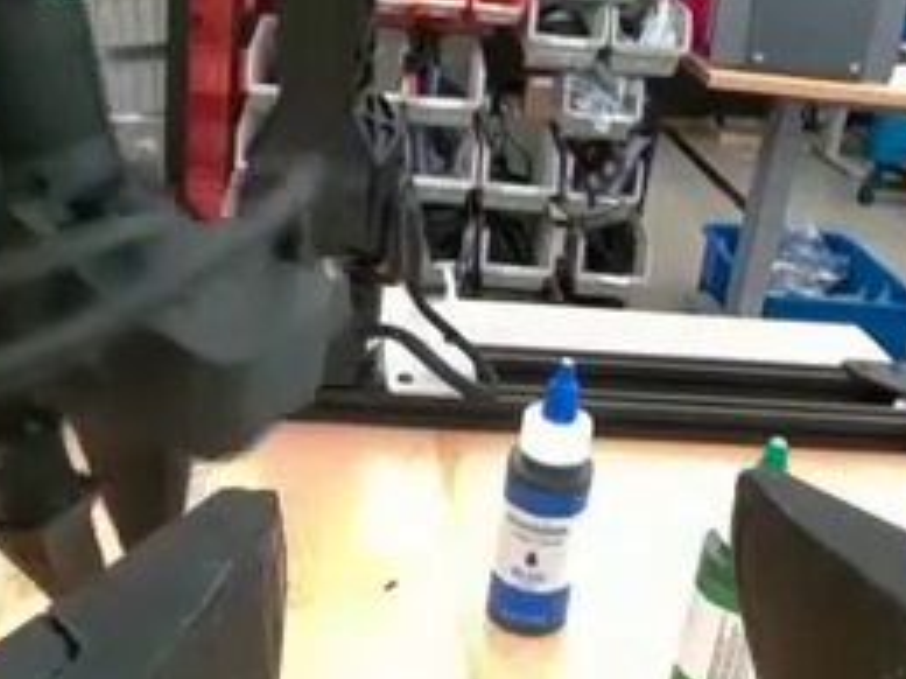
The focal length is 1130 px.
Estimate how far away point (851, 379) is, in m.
0.670
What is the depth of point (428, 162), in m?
2.178
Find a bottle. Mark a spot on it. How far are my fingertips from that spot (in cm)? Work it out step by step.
Where the fingertips would meet: pixel (517, 513), depth ≈ 10.9 cm
Bottle: pixel (550, 460), depth ≈ 43.2 cm
Forward = object depth − fingertip depth = 43.2 − 10.9 = 32.3 cm
Right of the fingertips ≈ 4.4 cm
Down from the fingertips ≈ 3.4 cm
Distance = √(forward² + right² + down²) = √(32.3² + 4.4² + 3.4²) = 32.8 cm
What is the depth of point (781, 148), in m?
2.287
